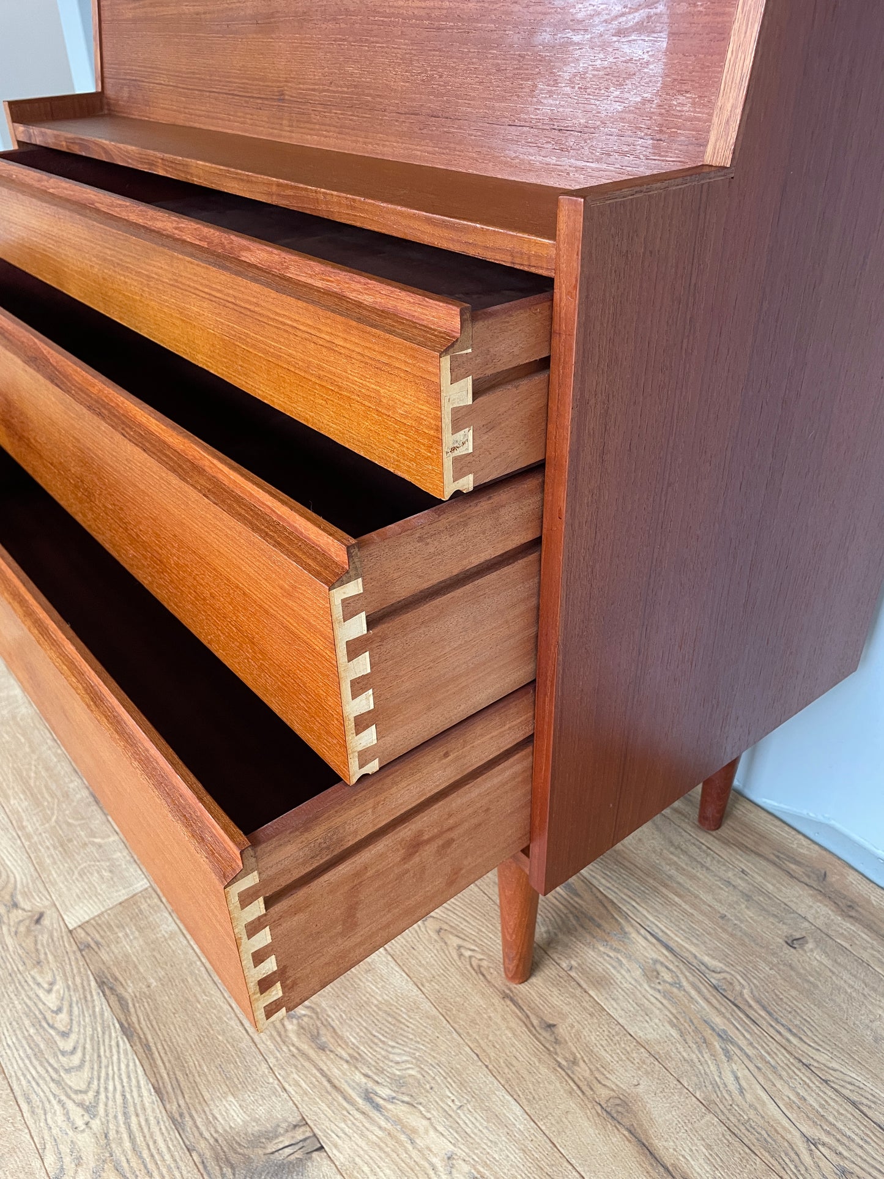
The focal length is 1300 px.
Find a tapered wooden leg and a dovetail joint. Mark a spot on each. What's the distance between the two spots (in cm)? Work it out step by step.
Tapered wooden leg: pixel (516, 919), depth ~ 127.4 cm
Dovetail joint: pixel (350, 675), depth ~ 88.3 cm
Difference across the image ~ 29.9 cm
Depth difference = 127.4 - 88.3 = 39.1 cm
Straight-line distance = sqrt(difference across the image**2 + depth difference**2) = sqrt(29.9**2 + 39.1**2) = 49.2 cm
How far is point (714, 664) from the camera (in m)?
1.150
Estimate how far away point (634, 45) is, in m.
0.942
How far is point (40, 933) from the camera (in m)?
1.424
